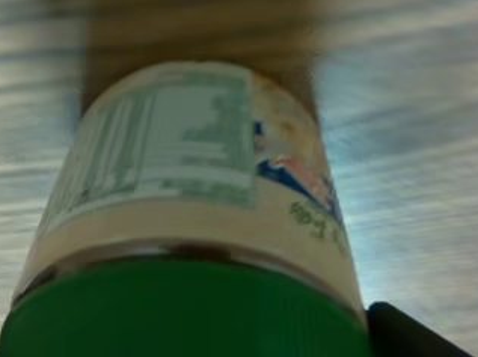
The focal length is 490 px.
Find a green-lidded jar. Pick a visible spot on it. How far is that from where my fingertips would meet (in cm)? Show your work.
Where the fingertips would meet: pixel (177, 325), depth ≈ 9.5 cm
Green-lidded jar: pixel (157, 338), depth ≈ 6.2 cm
Ahead = object depth − fingertip depth = 6.2 − 9.5 = -3.3 cm
Right of the fingertips ≈ -0.2 cm
Down from the fingertips ≈ -1.0 cm
Straight-line distance = √(ahead² + right² + down²) = √((-3.3)² + (-0.2)² + (-1.0)²) = 3.5 cm
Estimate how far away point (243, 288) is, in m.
0.068
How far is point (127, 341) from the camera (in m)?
0.062
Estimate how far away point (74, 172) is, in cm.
9.9
